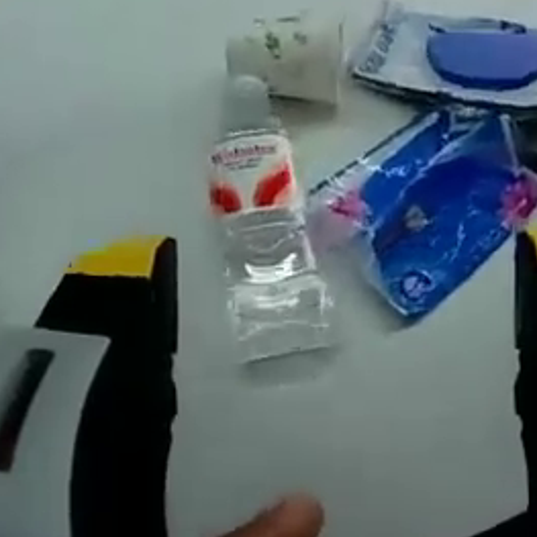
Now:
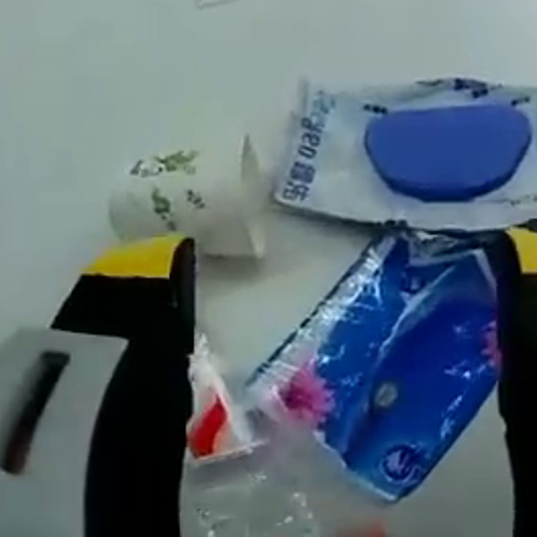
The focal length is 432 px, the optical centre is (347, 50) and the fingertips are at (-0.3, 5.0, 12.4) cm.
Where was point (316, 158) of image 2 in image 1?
[388, 52]
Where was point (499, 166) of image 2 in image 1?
[526, 71]
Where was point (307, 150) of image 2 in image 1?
[382, 45]
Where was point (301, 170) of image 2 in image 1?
[375, 57]
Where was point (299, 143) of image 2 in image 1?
[377, 39]
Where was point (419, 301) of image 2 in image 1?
[452, 148]
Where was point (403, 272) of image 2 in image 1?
[443, 135]
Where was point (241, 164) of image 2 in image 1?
[338, 31]
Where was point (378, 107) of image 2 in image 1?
[439, 28]
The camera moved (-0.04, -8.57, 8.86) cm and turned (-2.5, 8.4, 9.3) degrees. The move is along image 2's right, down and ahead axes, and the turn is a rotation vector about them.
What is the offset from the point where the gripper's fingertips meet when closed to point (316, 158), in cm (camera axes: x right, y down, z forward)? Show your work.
Same point in image 1: (388, 52)
Lens distortion: small
With the camera's turn undone = (388, 52) rotated by (2.5, -8.4, -9.3) degrees = (323, 32)
Parallax in y = 32 - 158 = -126 px
Pixels from centre = 32 - 50 = -18 px
Depth = (focal length · move down - pixels from centre · move ahead) / parallax = (432 · (-8.57) - (-18) · 8.86) / (-126) = (-3702.24 - (-159.48)) / (-126) = -3542.76 / (-126) = 28.1 cm
Right of the camera ≈ -2.1 cm
Down from the camera ≈ 7.2 cm
Offset = (right, down, depth) - fingertips = (-2.1, 7.2, 28.1) - (-0.3, 5.0, 12.4) = (-1.8, 2.2, 15.7) cm
Is that point where the fingertips would close? no
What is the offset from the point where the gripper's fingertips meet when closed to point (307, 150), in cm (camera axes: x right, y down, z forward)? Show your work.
Same point in image 1: (382, 45)
Lens distortion: small
With the camera's turn undone = (382, 45) rotated by (2.5, -8.4, -9.3) degrees = (316, 26)
Parallax in y = 26 - 150 = -124 px
Pixels from centre = 26 - 50 = -24 px
Depth = (focal length · move down - pixels from centre · move ahead) / parallax = (432 · (-8.57) - (-24) · 8.86) / (-124) = (-3702.24 - (-212.64)) / (-124) = -3489.6 / (-124) = 28.1 cm
Right of the camera = (x - centre x) · depth / focal length = (307 - 347) · 28.1 / 432 = -2.6 cm
Down from the camera = (y - centre y) · depth / focal length = (150 - 50) · 28.1 / 432 = 6.5 cm
Offset = (right, down, depth) - fingertips = (-2.6, 6.5, 28.1) - (-0.3, 5.0, 12.4) = (-2.3, 1.5, 15.7) cm
Is that point where the fingertips would close? no
